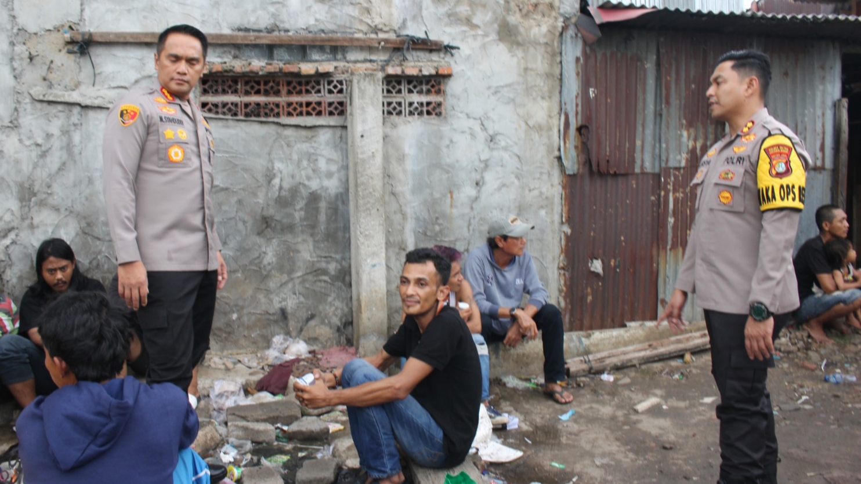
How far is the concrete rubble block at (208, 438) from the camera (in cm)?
355.1
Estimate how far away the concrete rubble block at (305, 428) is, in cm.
384.0
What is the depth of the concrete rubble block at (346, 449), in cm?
365.5
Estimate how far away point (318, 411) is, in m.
4.223
